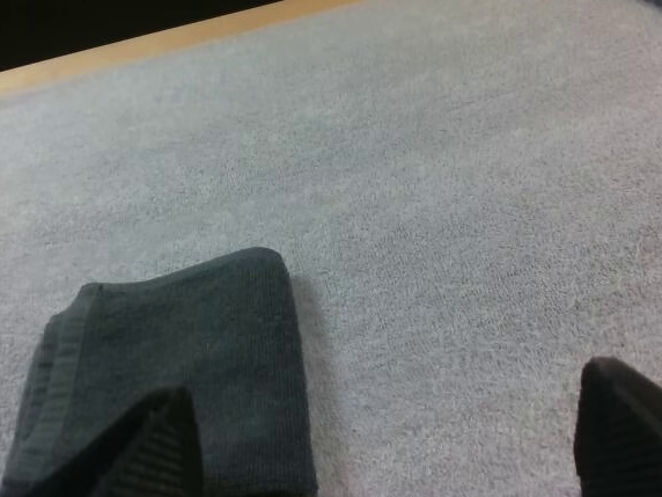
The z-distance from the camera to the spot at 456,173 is 45.6 cm.
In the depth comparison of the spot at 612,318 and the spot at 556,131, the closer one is the spot at 612,318.
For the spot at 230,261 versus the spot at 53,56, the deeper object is the spot at 53,56.
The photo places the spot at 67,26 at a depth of 68.7 cm.
